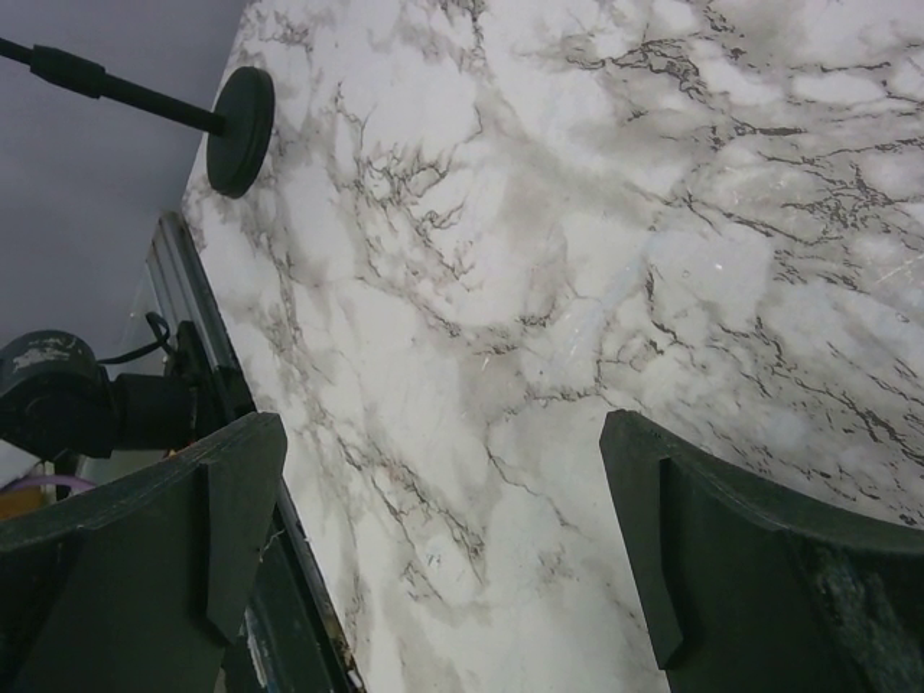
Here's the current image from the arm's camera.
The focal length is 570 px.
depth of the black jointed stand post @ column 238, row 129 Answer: Somewhere near 45.7 centimetres.
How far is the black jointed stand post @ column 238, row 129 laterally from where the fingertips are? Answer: 17.6 centimetres left or so.
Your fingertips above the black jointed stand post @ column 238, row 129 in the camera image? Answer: No.
